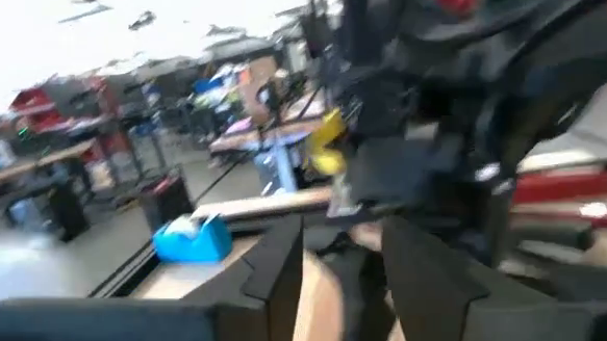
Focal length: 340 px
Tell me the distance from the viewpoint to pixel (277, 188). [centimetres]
roughly 227.0 centimetres
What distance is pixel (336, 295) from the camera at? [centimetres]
roughly 37.2 centimetres
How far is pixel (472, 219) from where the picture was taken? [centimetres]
roughly 16.7 centimetres
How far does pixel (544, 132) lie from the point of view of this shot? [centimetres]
roughly 17.1 centimetres
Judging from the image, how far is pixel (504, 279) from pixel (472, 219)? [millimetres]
roughly 113 millimetres
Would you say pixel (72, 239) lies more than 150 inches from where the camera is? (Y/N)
N
